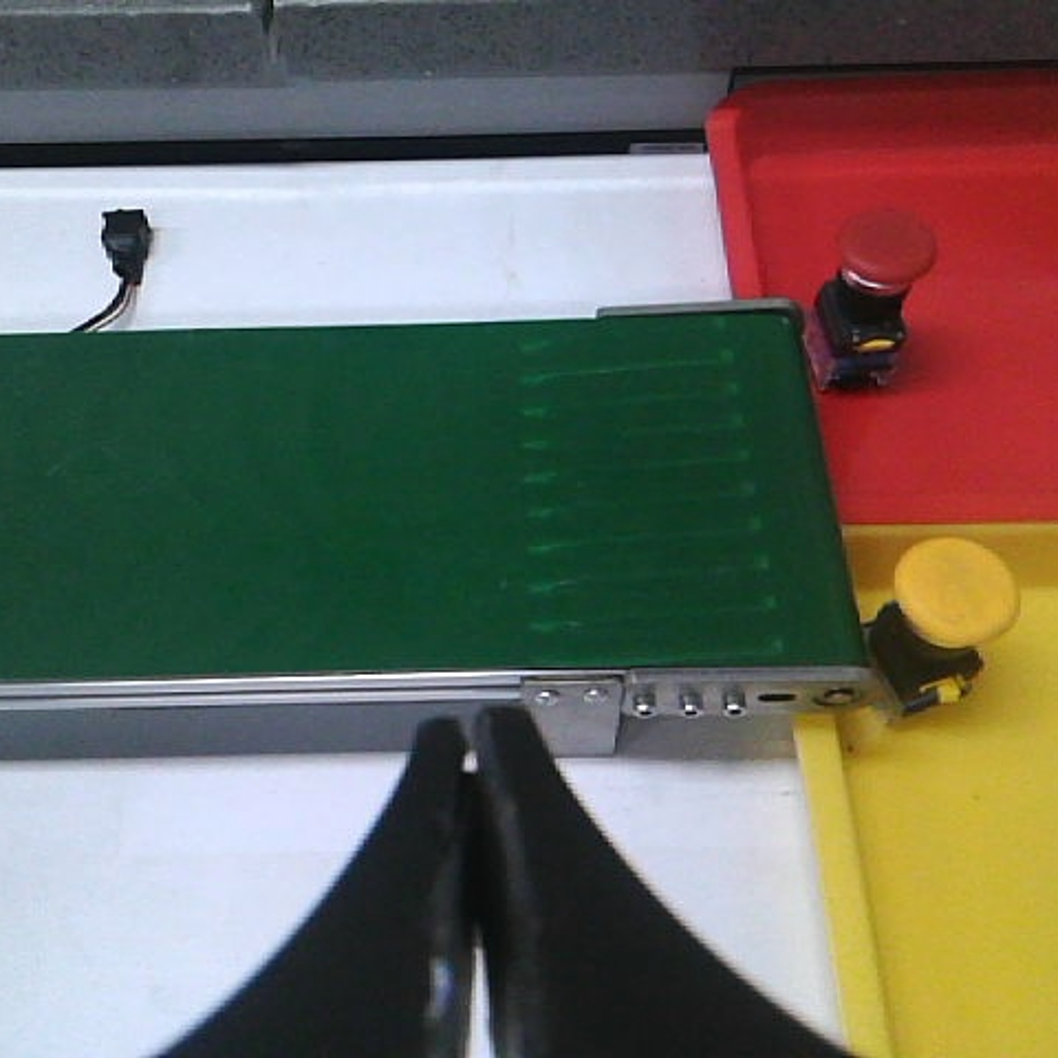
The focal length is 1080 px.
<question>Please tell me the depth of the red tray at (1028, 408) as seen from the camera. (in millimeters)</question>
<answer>about 471 mm</answer>
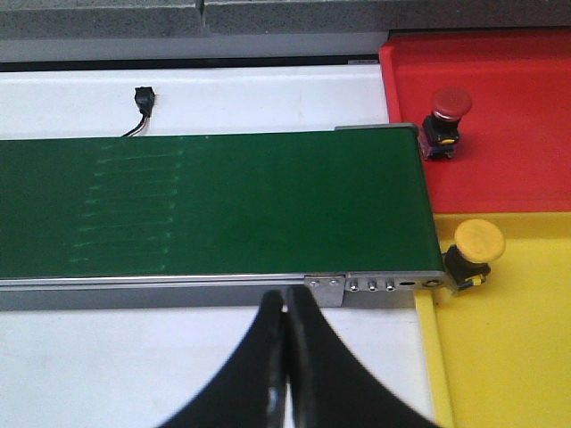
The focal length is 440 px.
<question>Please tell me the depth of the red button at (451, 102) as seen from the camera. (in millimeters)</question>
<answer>about 424 mm</answer>
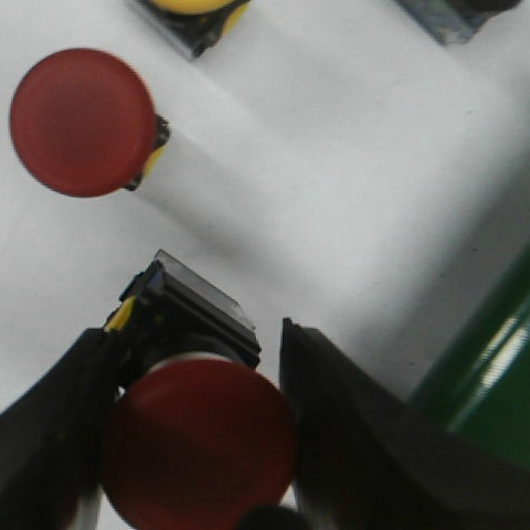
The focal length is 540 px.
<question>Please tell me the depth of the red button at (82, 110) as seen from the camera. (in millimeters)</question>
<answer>about 142 mm</answer>
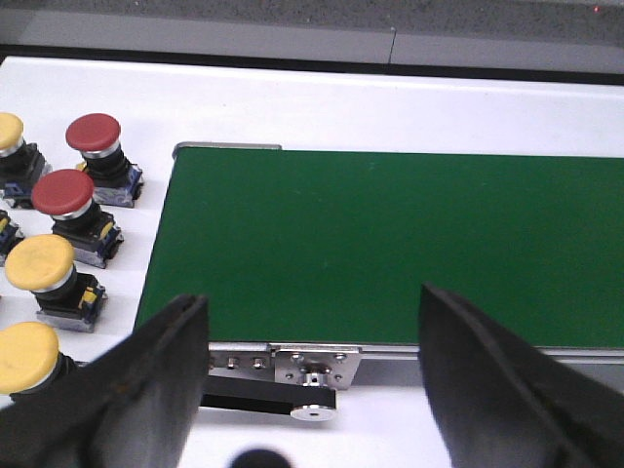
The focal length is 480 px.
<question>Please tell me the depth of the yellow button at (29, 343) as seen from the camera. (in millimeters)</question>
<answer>about 256 mm</answer>
